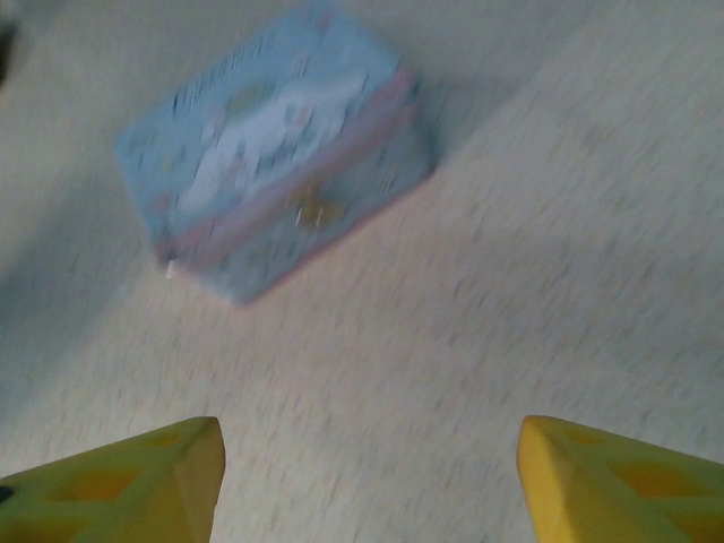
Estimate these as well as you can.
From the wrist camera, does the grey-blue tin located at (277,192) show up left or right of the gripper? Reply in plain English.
The lateral correction needed for the grey-blue tin located at (277,192) is to the left.
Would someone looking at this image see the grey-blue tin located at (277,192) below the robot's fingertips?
No.
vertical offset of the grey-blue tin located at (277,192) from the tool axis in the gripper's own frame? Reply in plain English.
The up/down offset of the grey-blue tin located at (277,192) from the tool axis, in the gripper's own frame, is 7 millimetres up.
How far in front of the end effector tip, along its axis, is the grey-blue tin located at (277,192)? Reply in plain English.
Moving straight along its axis, the tool tip reaches the level of the grey-blue tin located at (277,192) after 164 millimetres.
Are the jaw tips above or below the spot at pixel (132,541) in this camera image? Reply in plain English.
In the camera image, the jaw tips are above the spot at pixel (132,541).
